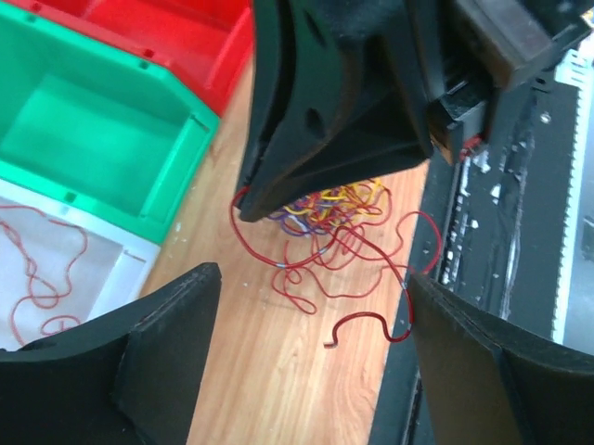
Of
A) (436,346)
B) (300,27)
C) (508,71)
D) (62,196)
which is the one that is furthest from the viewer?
(62,196)

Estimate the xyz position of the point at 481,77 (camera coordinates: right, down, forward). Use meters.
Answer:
(0.046, -0.036, 0.097)

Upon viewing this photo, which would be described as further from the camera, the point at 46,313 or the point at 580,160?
the point at 580,160

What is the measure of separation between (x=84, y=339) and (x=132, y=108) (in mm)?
341

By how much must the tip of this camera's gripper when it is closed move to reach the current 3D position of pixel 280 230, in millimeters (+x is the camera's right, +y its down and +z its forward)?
(-20, -13, 221)

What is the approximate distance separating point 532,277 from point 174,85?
37.0 centimetres

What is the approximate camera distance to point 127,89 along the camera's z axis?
0.343 meters

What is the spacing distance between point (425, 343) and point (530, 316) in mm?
318

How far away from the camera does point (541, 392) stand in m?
0.060

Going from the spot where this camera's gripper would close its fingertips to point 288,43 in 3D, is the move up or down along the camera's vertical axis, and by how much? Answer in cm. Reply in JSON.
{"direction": "up", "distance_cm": 6.5}

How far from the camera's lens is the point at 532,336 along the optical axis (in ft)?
0.281

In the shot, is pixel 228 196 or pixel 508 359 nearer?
pixel 508 359

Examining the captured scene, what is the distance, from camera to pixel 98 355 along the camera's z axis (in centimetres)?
7.0

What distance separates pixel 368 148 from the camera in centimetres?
13.2

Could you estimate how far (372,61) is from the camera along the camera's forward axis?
0.285 ft

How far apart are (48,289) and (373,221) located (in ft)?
0.941

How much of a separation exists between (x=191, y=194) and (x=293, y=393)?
0.197 m

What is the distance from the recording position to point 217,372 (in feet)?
1.111

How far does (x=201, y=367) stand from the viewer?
0.435 feet

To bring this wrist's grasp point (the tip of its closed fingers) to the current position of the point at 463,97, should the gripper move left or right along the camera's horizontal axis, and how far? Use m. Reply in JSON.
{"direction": "right", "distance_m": 0.036}

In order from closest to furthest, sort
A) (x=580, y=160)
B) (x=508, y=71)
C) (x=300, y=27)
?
(x=508, y=71)
(x=300, y=27)
(x=580, y=160)

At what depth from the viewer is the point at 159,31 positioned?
39.8cm

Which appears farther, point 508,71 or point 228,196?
point 228,196

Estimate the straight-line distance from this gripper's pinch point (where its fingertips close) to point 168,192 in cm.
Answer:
21.2

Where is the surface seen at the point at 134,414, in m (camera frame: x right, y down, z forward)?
(-0.034, 0.040, 0.084)

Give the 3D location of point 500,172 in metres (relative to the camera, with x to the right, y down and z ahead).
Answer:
(0.211, -0.051, 0.406)

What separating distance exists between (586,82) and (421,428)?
418 millimetres
